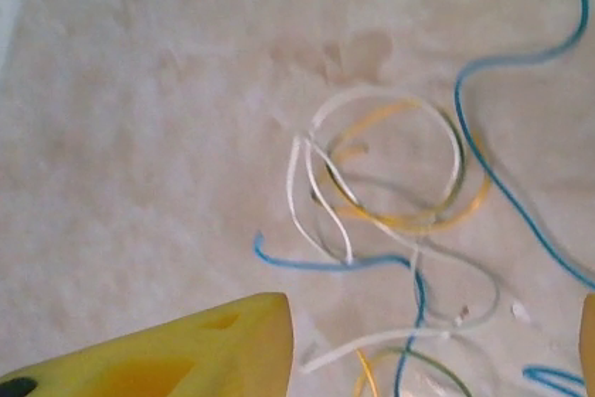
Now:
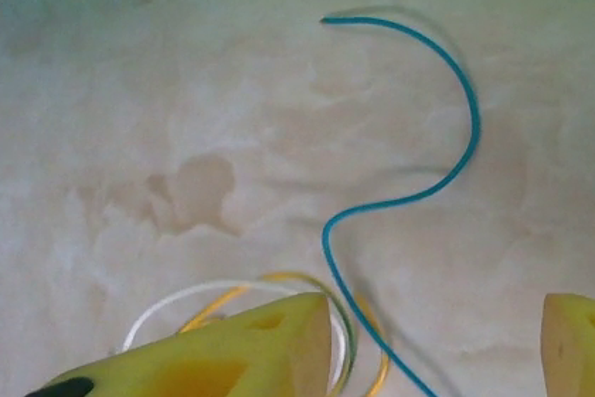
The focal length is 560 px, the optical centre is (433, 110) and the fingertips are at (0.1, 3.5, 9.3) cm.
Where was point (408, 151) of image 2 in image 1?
[528, 34]
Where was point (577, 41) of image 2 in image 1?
out of view
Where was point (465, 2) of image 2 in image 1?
out of view
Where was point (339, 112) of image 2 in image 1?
[480, 4]
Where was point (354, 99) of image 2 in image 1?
out of view
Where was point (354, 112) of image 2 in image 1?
[491, 4]
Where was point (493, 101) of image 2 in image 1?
out of view
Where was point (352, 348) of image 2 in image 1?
[462, 172]
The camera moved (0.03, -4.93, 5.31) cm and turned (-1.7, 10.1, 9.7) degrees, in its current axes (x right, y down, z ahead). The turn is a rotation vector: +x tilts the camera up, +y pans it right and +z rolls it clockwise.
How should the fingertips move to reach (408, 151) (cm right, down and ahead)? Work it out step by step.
In image 1: (528, 34)
Lens distortion: small
Corrected for the turn = (528, 34) rotated by (1.7, -10.1, -9.7) degrees = (414, 12)
Disparity in y = 12 - 151 = -139 px
Pixels from centre = 12 - 110 = -98 px
Depth = (focal length * move down - pixels from centre * move ahead) / disparity = (560 * (-4.93) - (-98) * 5.31) / (-139) = (-2760.8 - (-520.38)) / (-139) = -2240.42 / (-139) = 16.1 cm
Right of the camera = (x - centre x) * depth / focal length = (408 - 433) * 16.1 / 560 = -0.7 cm
Down from the camera = (y - centre y) * depth / focal length = (151 - 110) * 16.1 / 560 = 1.2 cm
Offset = (right, down, depth) - fingertips = (-0.7, 1.2, 16.1) - (0.1, 3.5, 9.3) = (-0.8, -2.3, 6.8) cm
Is that point where the fingertips would close? no
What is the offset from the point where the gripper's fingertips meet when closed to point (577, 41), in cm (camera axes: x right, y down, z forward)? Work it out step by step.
In image 1: out of view, so can't triangulate
Depth by eye ~ 14.5 cm
Right of the camera = (x - centre x) * depth / focal length = (577 - 433) * 14.5 / 560 = 3.7 cm
Down from the camera = (y - centre y) * depth / focal length = (41 - 110) * 14.5 / 560 = -1.8 cm
Offset = (right, down, depth) - fingertips = (3.7, -1.8, 14.5) - (0.1, 3.5, 9.3) = (3.6, -5.3, 5.2) cm
Is that point where the fingertips would close? no
